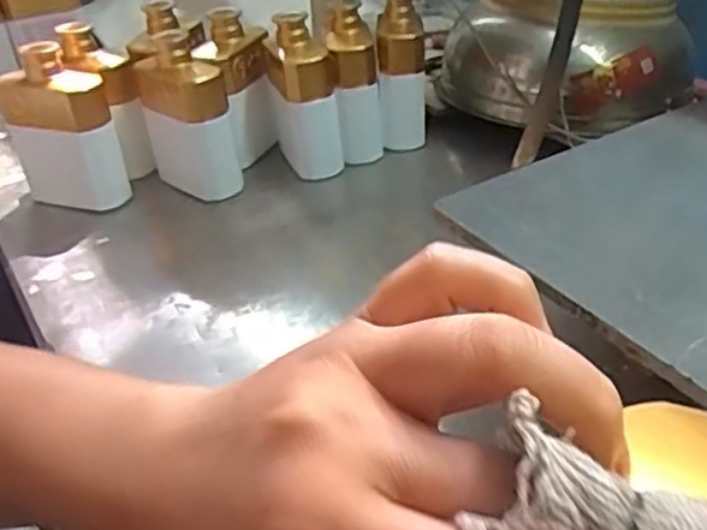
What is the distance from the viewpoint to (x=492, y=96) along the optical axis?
865mm

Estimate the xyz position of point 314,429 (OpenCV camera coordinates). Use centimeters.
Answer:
(-0.8, 3.4, 15.2)

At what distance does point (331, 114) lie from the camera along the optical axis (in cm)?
80.8

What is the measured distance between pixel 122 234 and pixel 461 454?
2.262ft

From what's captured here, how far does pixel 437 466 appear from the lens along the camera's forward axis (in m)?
0.15

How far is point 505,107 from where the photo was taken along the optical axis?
2.861 feet

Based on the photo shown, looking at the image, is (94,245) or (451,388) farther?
(94,245)

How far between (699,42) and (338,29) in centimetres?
52.0

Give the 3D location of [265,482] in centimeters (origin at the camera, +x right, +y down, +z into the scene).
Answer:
(-1.8, 4.4, 15.2)

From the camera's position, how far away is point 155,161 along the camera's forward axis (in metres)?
0.85

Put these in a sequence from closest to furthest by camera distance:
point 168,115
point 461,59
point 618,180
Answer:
point 618,180
point 168,115
point 461,59

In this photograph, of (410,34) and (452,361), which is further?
(410,34)

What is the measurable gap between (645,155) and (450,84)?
1.428ft

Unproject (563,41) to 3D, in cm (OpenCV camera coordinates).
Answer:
(19.0, -20.3, 66.3)

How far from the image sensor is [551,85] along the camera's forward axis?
0.69 m

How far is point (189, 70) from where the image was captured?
29.20 inches

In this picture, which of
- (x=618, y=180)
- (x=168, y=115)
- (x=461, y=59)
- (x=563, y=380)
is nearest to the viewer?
(x=563, y=380)

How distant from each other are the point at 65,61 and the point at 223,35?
164mm

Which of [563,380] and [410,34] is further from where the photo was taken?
[410,34]

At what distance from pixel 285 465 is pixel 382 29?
2.350ft

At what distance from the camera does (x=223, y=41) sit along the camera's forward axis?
0.81 m

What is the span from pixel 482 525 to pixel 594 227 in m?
0.38

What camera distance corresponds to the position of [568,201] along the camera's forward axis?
0.51 meters
